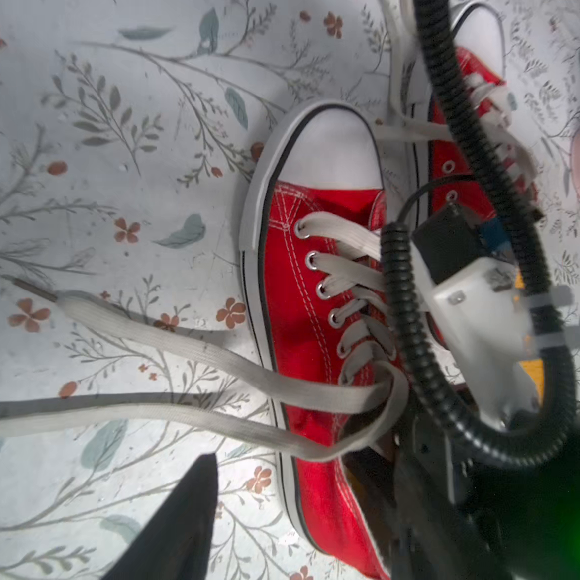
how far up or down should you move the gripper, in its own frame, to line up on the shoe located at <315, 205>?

0.042 m up

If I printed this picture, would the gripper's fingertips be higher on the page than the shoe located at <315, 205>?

No

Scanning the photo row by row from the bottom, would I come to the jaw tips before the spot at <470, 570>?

No

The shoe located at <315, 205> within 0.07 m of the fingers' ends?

No

